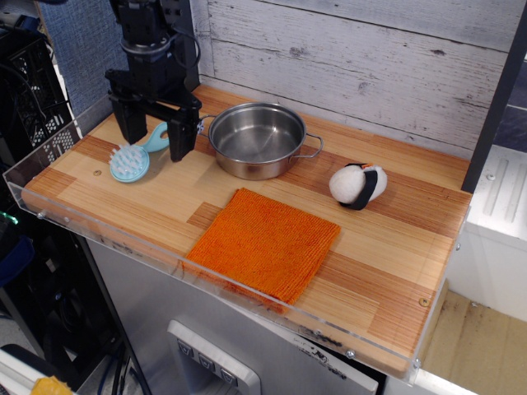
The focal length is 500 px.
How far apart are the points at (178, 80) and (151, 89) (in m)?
0.033
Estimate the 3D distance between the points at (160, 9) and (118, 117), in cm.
11.7
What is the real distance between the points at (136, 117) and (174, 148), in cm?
5.9
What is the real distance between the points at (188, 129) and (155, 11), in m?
0.104
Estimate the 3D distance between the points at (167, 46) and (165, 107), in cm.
6.3
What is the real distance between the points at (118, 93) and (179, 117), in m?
0.070
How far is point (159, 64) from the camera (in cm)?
41.9
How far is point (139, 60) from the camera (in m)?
0.416
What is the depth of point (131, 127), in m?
0.483
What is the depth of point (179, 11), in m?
0.422
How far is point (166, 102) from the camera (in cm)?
43.3
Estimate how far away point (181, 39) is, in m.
0.434
